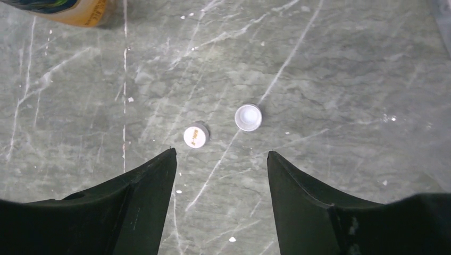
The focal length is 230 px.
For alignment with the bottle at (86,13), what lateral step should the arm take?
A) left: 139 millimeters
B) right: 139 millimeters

A) left: 139 millimeters

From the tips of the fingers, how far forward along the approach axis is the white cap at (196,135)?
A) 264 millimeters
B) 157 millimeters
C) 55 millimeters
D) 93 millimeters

D) 93 millimeters

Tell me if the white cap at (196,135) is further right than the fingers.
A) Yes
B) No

B) No

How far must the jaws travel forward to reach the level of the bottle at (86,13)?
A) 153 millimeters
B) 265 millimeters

A) 153 millimeters

